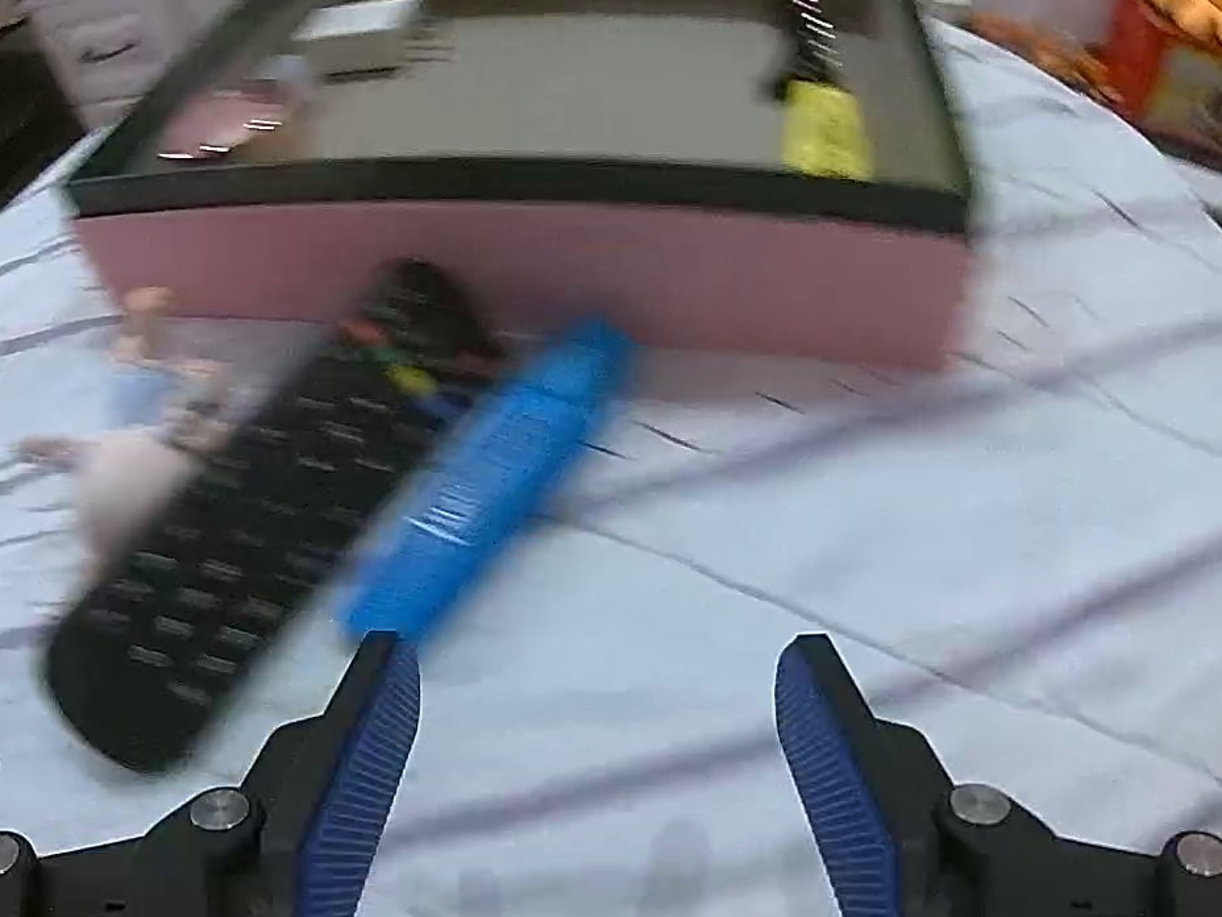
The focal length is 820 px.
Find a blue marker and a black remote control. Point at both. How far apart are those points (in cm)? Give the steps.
Blue marker: pixel (497, 477), depth ~ 18.9 cm
Black remote control: pixel (273, 517), depth ~ 18.1 cm
Difference in the image plane ~ 5.4 cm
Depth difference = 18.9 - 18.1 = 0.8 cm
Total distance = sqrt(difference in the image plane**2 + depth difference**2) = sqrt(5.4**2 + 0.8**2) = 5.5 cm
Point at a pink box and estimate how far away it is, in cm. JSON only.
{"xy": [530, 266], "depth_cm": 21.4}
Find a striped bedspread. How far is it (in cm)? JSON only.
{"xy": [872, 550], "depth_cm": 18.2}
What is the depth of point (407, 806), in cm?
15.5
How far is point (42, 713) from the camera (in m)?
0.17
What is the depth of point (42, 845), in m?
0.15
